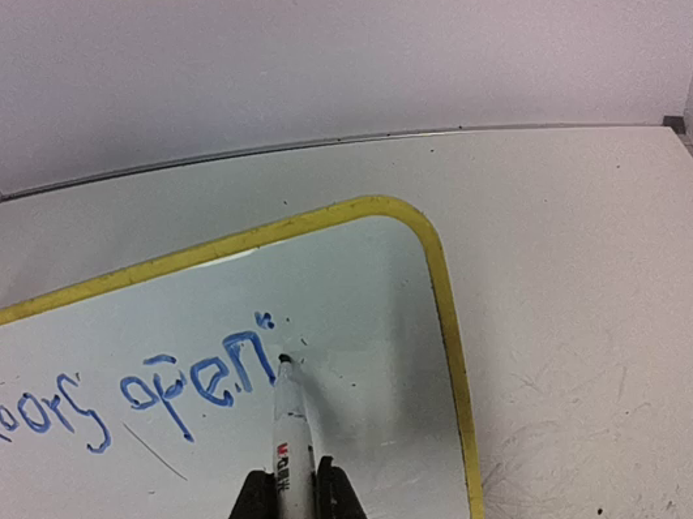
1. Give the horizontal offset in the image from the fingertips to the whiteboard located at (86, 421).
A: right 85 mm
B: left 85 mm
B
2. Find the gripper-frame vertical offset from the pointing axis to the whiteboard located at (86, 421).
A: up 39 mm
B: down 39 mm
B
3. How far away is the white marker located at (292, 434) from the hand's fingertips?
14 mm
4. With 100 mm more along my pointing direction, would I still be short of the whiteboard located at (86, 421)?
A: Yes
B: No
B
